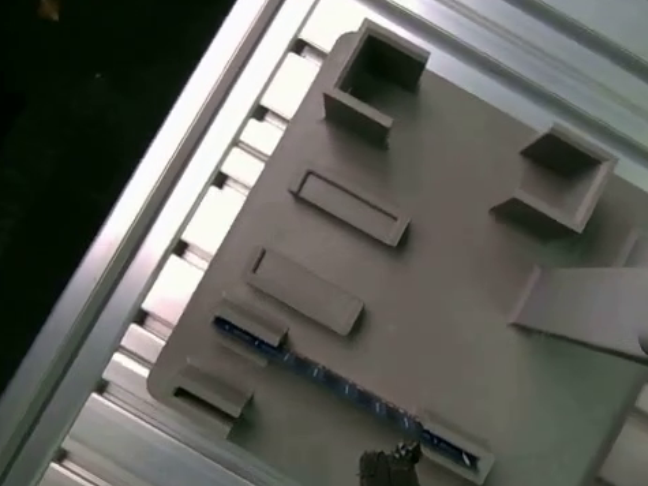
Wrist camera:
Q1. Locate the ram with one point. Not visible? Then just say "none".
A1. (313, 374)

